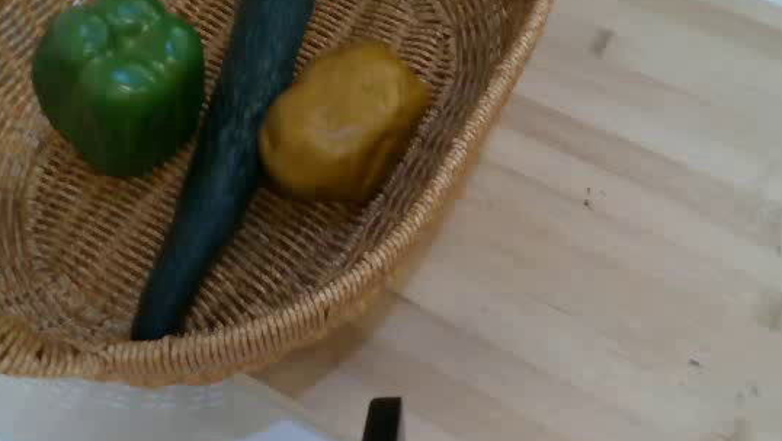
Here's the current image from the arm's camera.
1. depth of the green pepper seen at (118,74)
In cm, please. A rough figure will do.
39 centimetres
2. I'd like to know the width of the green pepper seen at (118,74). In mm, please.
78 millimetres
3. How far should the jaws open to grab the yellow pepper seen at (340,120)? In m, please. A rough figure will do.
0.09 metres
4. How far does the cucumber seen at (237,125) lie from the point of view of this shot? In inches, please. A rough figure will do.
17 inches
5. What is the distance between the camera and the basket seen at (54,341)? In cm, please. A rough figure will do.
34 centimetres
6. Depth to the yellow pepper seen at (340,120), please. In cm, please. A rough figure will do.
41 centimetres
